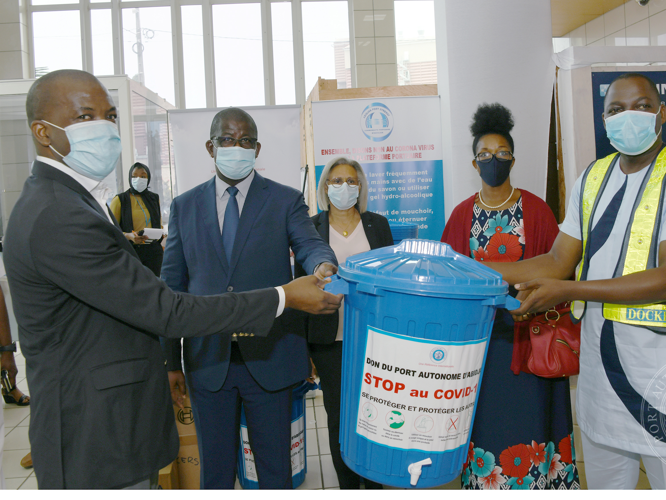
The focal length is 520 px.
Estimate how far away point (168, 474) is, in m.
2.367
